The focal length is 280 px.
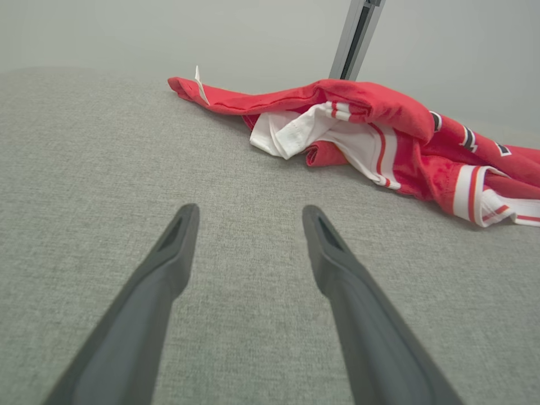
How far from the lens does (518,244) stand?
0.210 m

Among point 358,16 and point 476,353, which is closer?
point 476,353

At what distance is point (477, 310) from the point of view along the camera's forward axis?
0.165m

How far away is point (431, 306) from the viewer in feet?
0.532

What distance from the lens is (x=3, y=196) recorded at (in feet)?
0.553

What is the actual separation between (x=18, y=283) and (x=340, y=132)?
22.5cm

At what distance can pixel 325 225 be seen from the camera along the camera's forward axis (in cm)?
9.2

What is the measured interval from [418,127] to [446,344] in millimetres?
142

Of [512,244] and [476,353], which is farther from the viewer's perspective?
[512,244]

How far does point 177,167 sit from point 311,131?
0.108 meters

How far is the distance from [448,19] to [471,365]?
0.741m

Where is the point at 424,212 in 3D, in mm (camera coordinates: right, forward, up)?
(120, 217, -8)

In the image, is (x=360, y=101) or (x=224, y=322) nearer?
(x=224, y=322)

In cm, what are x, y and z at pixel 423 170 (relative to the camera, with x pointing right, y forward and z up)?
(11.6, 21.2, 2.5)

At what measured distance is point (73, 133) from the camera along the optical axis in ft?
0.754

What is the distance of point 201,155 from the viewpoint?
22.9 cm

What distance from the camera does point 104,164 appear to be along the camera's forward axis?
0.669ft

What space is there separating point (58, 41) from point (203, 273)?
2.460 feet

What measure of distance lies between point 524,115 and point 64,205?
103.4cm

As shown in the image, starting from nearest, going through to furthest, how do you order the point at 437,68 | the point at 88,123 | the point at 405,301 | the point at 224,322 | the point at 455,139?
the point at 224,322, the point at 405,301, the point at 455,139, the point at 88,123, the point at 437,68

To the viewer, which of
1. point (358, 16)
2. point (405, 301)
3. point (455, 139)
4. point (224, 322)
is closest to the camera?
point (224, 322)

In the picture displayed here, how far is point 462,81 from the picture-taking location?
692 mm

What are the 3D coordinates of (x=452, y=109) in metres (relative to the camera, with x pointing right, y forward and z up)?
(0.489, 0.738, 0.248)
